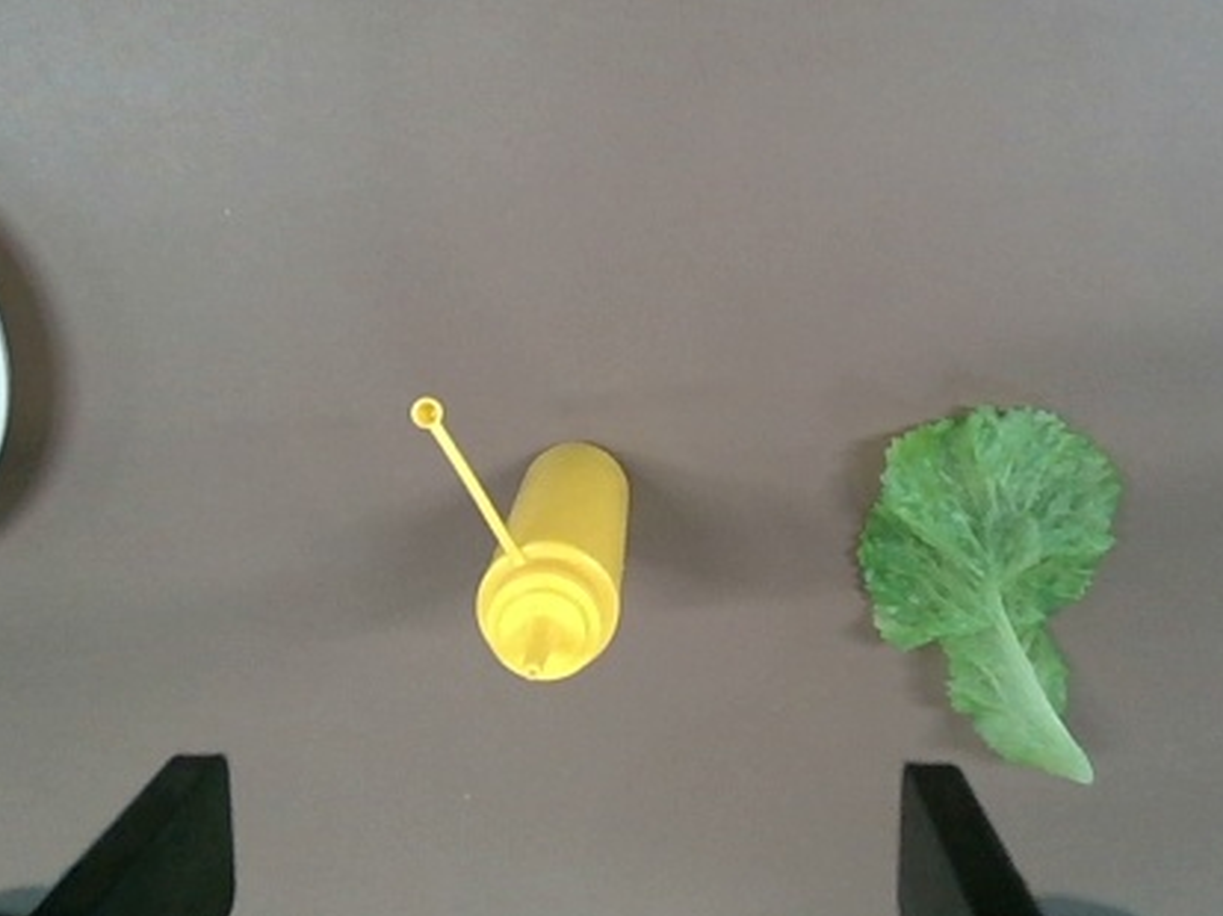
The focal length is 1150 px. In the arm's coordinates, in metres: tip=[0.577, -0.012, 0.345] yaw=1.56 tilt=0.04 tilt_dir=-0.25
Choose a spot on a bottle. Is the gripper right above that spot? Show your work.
Bottle: at (553, 565)
Going straight down, the gripper lands at: (626, 387)
Error right in the picture ≈ -0.022 m
Error up in the picture ≈ -0.035 m
Picture right, in the arm's axes = (cos(yaw), sin(yaw)) = (cos(1.56), sin(1.56)) = (0.011, 1.000)
Picture up, in the arm's axes = (-sin(yaw), cos(yaw)) = (-1.000, 0.011)
Move = error right * picture right + error up * picture up = -0.022 * (0.011, 1.000) + (-0.035) * (-1.000, 0.011) = (0.035, -0.022) m
Target = tip + move = (0.577, -0.012) + (0.035, -0.022) = (0.612, -0.034) m
Length of the move = sqrt(0.035^2 + (-0.022)^2) = 0.041 m
Lined up (within 0.02 m)? 0.041 >= 0.02, so no
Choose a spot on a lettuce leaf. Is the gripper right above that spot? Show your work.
Lettuce leaf: at (991, 565)
Going straight down, the gripper lands at: (626, 387)
Error right in the picture ≈ 0.158 m
Error up in the picture ≈ -0.075 m
Picture right, in the arm's axes = (cos(yaw), sin(yaw)) = (cos(1.56), sin(1.56)) = (0.011, 1.000)
Picture up, in the arm's axes = (-sin(yaw), cos(yaw)) = (-1.000, 0.011)
Move = error right * picture right + error up * picture up = 0.158 * (0.011, 1.000) + (-0.075) * (-1.000, 0.011) = (0.077, 0.157) m
Target = tip + move = (0.577, -0.012) + (0.077, 0.157) = (0.654, 0.145) m
Length of the move = sqrt(0.077^2 + 0.157^2) = 0.175 m
Lined up (within 0.02 m)? 0.175 >= 0.02, so no
